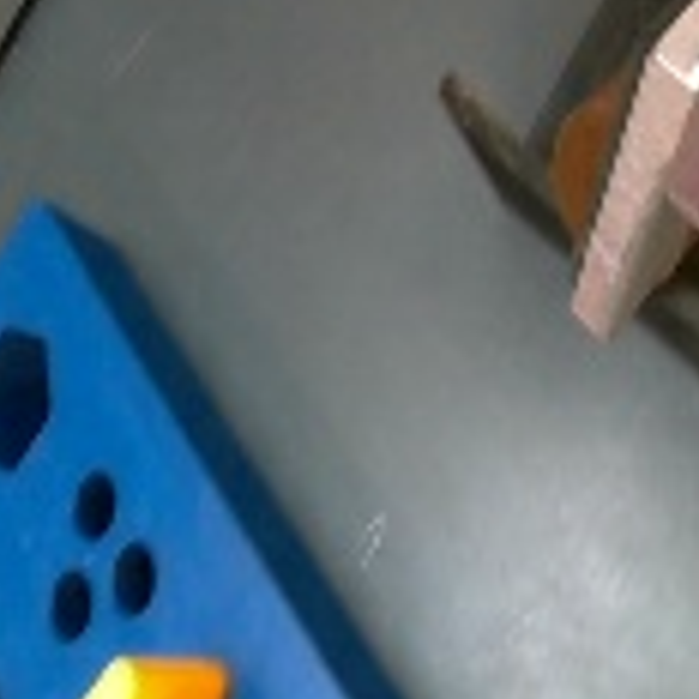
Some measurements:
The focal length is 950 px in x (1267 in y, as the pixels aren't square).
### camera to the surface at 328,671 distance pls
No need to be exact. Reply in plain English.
About 0.29 m from the camera.

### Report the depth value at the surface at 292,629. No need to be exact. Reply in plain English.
0.30 m, roughly.

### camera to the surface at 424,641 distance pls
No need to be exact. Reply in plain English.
Close to 0.33 m.

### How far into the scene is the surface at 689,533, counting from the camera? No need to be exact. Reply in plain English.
Roughly 0.30 m from the viewpoint.

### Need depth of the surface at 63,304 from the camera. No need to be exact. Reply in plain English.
Approximately 0.36 m.

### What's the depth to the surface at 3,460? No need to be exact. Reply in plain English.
It's about 0.37 m away.

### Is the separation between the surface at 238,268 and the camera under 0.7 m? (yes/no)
Yes

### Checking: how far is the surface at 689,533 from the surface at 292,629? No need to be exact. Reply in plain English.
Somewhere around 0.13 m.

